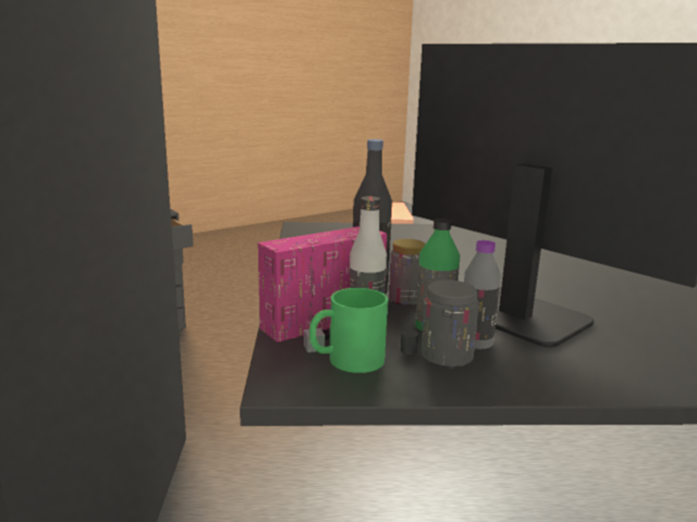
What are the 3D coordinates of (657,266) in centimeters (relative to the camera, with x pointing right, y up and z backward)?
(46.7, -0.9, -90.6)

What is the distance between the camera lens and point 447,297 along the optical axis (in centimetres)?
87.6

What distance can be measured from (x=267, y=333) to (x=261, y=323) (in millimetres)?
22

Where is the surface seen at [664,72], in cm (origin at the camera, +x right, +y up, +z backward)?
(44.7, 26.7, -84.6)

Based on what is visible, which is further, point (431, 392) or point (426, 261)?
point (426, 261)

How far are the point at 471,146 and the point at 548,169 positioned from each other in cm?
16.8

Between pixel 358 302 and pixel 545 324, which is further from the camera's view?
pixel 545 324

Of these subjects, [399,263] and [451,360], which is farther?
[399,263]

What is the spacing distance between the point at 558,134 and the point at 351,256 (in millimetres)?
393

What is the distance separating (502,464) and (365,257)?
118.4cm

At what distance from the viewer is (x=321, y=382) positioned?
86.1cm

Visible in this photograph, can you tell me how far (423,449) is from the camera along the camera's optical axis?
191.8 centimetres

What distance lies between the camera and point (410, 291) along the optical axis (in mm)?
1128

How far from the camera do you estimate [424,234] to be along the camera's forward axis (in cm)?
162.6

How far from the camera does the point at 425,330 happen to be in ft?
3.006

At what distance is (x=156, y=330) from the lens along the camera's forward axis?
156.3 cm

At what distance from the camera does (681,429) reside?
206.7 cm
